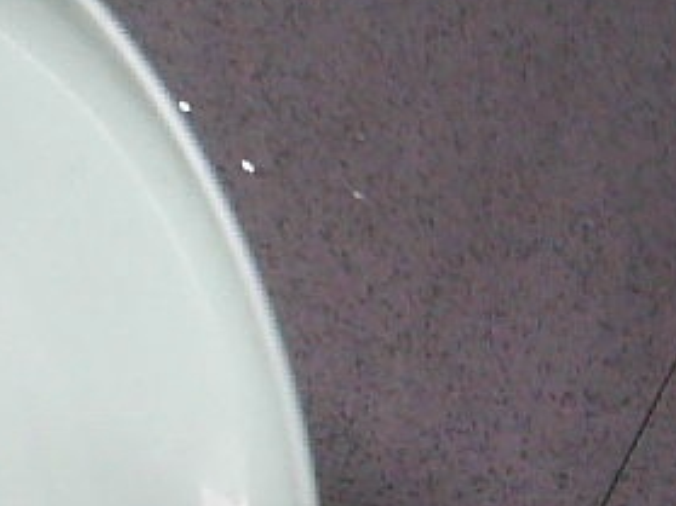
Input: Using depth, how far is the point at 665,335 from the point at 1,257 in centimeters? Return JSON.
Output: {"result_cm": 40.3}
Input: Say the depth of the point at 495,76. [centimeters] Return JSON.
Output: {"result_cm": 58.7}
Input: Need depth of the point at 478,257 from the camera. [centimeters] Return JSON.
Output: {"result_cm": 52.6}
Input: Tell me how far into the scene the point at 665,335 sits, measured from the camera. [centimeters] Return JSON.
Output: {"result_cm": 50.5}
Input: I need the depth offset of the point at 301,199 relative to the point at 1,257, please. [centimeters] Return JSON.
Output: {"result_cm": 39.8}
